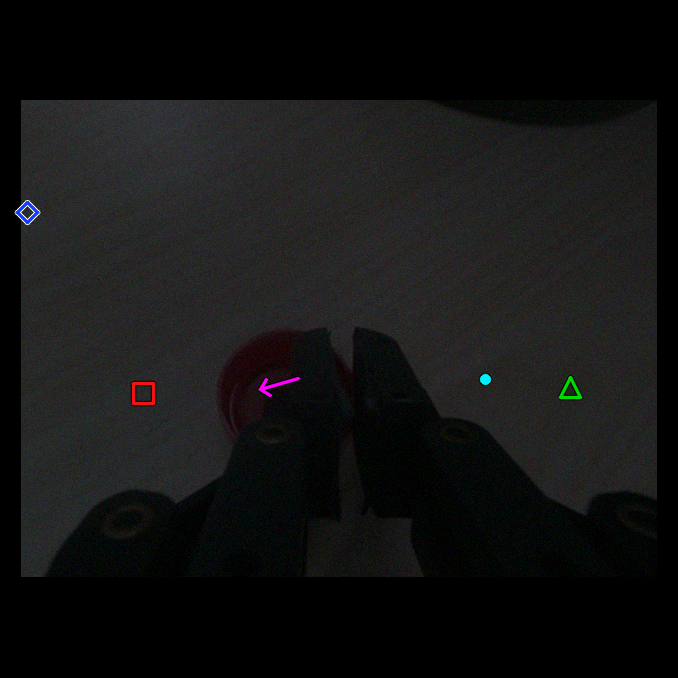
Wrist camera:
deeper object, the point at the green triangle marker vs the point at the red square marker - the point at the green triangle marker
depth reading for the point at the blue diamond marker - 12.2 cm
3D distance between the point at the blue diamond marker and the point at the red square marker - 7.1 cm
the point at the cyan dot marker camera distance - 12.5 cm
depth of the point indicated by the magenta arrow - 9.2 cm
